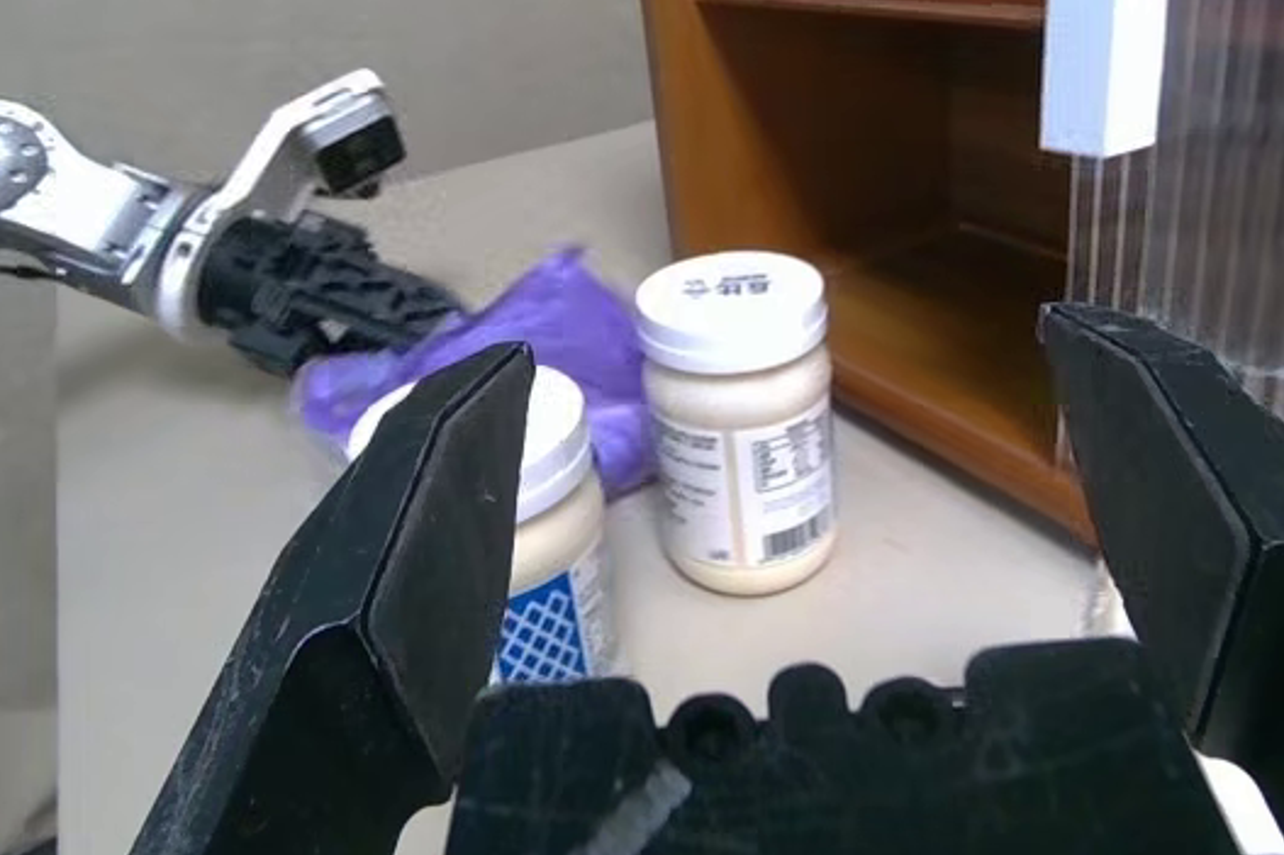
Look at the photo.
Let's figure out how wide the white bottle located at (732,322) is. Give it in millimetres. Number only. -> 48
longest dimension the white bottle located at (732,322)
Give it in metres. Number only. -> 0.097
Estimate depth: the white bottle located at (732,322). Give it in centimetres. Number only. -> 25.0
